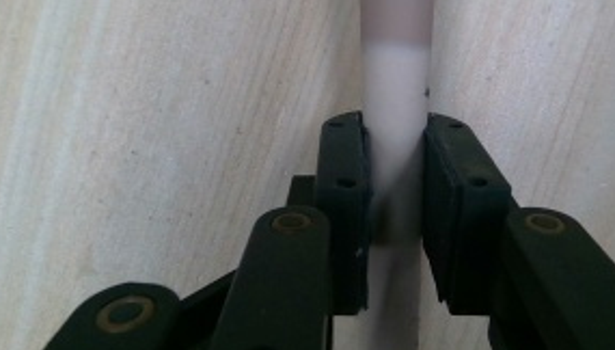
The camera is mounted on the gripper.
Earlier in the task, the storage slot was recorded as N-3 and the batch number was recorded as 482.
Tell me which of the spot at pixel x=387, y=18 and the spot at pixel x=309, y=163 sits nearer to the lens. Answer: The spot at pixel x=387, y=18.
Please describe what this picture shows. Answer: The picture shows a dark two-fingered gripper positioned around a pale cylindrical rod above a light surface with a wood-grain pattern.
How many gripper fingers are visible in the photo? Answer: Two gripper fingers are visible.
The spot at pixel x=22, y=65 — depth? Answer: 12.2 centimetres.
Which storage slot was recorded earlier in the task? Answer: The recorded storage slot was N-3.
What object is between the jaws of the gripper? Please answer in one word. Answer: Rod
